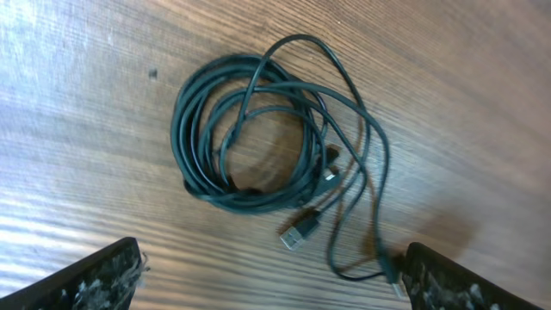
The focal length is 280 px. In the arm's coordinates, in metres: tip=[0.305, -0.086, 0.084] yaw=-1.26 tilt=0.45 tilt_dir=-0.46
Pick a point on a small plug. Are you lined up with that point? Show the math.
Small plug: at (305, 225)
Spot straight below the gripper: (229, 186)
Offset right in the picture ≈ 0.055 m
Offset up in the picture ≈ -0.034 m
Picture right, in the arm's axes = (cos(yaw), sin(yaw)) = (cos(-1.26), sin(-1.26)) = (0.306, -0.952)
Picture up, in the arm's axes = (-sin(yaw), cos(yaw)) = (0.952, 0.306)
Move = offset right · picture right + offset up · picture up = 0.055 · (0.306, -0.952) + (-0.034) · (0.952, 0.306) = (-0.016, -0.063) m
Target = tip + move = (0.305, -0.086) + (-0.016, -0.063) = (0.289, -0.149) m
Distance to move = √((-0.016)² + (-0.063)²) = 0.065 m
Lined up (within 0.02 m)? 0.065 ≥ 0.02, so no
